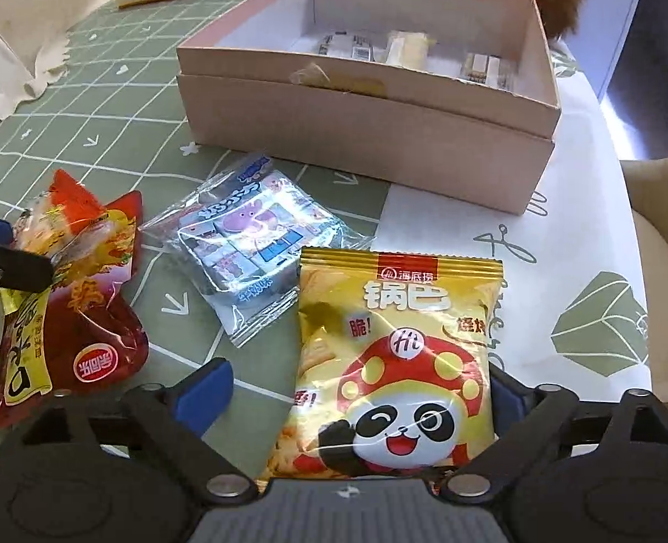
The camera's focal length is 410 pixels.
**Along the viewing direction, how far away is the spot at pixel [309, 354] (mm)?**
The depth is 148 mm.

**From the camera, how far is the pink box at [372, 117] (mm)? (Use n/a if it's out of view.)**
Estimated at 185 mm.

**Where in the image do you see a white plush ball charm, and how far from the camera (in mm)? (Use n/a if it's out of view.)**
n/a

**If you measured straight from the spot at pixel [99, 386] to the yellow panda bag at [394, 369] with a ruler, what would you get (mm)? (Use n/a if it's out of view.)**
That's roughly 113 mm.

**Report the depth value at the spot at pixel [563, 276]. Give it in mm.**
Roughly 172 mm from the viewpoint.

